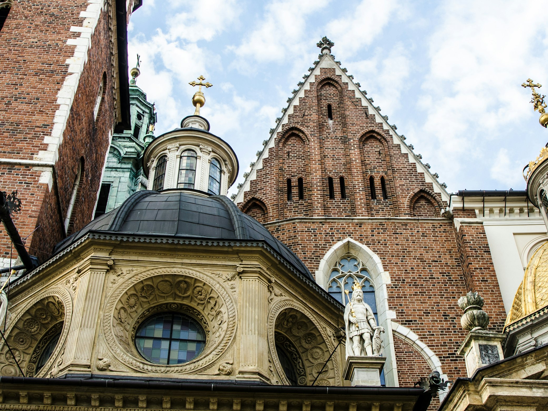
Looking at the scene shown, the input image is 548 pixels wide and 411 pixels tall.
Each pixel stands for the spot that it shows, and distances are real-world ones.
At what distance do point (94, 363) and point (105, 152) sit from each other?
13.9 m

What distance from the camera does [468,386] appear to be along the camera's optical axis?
29.9 ft

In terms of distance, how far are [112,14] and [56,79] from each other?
5.75 metres

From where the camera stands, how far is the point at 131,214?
14.2 m

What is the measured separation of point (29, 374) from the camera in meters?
12.3

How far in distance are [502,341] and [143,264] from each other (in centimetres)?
647

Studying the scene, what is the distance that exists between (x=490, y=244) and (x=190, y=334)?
9513 mm

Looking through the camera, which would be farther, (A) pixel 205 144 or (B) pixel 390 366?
(A) pixel 205 144

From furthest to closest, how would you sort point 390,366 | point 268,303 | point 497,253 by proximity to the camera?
point 497,253 → point 390,366 → point 268,303

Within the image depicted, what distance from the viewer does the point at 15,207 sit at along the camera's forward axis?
14.5 meters

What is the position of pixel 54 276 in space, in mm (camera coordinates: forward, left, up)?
(12650, 3662, -1192)

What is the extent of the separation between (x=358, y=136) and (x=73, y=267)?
10374 millimetres

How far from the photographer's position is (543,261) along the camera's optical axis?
53.3 feet

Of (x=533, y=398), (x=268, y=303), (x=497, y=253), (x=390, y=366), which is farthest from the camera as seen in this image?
(x=497, y=253)

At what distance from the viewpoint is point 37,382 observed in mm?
9493

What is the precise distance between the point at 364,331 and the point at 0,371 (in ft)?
19.4

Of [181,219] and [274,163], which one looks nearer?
[181,219]

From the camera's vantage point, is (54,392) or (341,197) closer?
(54,392)

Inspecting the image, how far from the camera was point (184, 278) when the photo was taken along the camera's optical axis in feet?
40.0

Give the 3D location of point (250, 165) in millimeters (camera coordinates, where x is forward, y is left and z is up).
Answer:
(20093, 617, 1067)

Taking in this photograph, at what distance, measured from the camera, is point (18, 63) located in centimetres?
1803

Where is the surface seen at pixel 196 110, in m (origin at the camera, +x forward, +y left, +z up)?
(20.89, 2.16, 2.66)

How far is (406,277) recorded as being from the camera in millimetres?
17149
